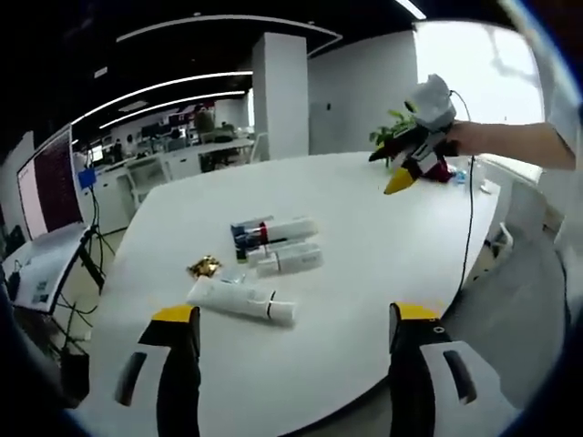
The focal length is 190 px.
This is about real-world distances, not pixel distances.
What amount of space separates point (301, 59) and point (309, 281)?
3.33 m

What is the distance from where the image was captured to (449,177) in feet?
2.69

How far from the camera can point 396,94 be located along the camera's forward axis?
1985 millimetres

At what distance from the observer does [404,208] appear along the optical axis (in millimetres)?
570

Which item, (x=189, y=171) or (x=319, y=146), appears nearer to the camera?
(x=189, y=171)

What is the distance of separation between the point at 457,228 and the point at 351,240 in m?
0.38

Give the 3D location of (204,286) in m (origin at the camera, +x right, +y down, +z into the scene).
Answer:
(-0.162, 0.121, 0.300)

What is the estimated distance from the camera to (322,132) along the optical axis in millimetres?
3472

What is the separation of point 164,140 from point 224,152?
180.5 cm

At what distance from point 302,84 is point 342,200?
2.83m

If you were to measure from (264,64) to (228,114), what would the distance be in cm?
290.7

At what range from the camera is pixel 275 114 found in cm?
260.6

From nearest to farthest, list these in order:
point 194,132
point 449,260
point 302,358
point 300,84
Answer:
point 302,358, point 449,260, point 300,84, point 194,132

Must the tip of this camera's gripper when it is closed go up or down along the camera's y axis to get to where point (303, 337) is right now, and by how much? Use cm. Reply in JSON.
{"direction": "down", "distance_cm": 11.5}

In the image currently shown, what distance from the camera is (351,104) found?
8.845ft

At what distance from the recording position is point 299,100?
8.744 ft

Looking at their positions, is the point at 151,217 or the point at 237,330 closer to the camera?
the point at 237,330

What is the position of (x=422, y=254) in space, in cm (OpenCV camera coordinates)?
(28.8, 8.3, 36.4)

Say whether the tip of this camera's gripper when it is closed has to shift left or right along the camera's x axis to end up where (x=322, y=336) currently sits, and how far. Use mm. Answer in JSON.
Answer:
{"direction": "right", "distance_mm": 41}

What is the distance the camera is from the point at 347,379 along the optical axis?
0.554 feet

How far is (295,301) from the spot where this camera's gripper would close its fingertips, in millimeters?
184

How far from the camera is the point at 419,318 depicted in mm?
82

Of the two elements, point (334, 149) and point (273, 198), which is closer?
point (273, 198)

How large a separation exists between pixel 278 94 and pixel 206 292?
2964mm

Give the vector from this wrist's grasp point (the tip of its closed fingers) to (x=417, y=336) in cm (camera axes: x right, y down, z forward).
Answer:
(6.4, 0.9, -5.6)

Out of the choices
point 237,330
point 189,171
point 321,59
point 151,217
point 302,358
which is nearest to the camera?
point 302,358

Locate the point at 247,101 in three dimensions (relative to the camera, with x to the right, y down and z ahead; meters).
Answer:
(-1.400, -3.387, 4.743)
